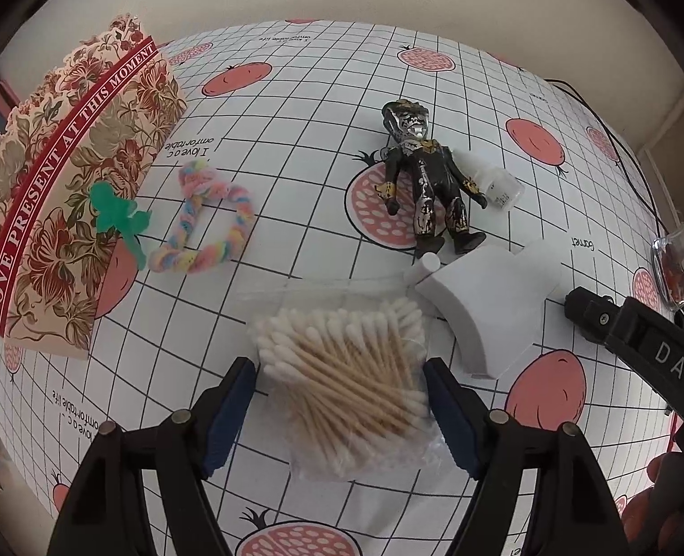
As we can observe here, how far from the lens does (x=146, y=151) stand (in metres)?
0.157

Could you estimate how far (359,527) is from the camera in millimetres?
93

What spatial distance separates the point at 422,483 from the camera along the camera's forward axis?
0.102 meters

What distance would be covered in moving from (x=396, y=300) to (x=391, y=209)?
0.144 ft

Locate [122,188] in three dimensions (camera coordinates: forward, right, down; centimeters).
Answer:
(14.1, -15.4, -6.5)

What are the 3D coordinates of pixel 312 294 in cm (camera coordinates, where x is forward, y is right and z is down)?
(13.4, -1.4, 0.8)

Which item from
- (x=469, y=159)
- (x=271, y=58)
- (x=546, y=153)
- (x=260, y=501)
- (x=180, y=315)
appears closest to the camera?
(x=260, y=501)

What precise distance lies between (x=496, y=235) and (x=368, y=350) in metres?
0.106

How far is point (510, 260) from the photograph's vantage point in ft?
0.381

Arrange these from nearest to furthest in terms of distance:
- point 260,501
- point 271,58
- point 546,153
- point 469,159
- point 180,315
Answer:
point 260,501 → point 180,315 → point 469,159 → point 546,153 → point 271,58

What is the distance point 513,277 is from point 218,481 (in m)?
0.177

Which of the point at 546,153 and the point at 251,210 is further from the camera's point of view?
the point at 546,153

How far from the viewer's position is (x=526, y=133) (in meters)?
0.185

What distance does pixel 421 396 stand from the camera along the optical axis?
10.2 centimetres

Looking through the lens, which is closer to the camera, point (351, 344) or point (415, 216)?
point (351, 344)

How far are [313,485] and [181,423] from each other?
0.243ft

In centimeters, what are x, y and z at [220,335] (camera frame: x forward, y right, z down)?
(12.6, -6.1, 2.8)

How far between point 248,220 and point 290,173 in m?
0.042

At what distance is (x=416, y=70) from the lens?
210 mm

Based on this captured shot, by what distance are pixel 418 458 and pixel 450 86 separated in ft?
0.951

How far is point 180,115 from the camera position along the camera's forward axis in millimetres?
187

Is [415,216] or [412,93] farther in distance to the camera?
[412,93]

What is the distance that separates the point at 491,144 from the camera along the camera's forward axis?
174mm
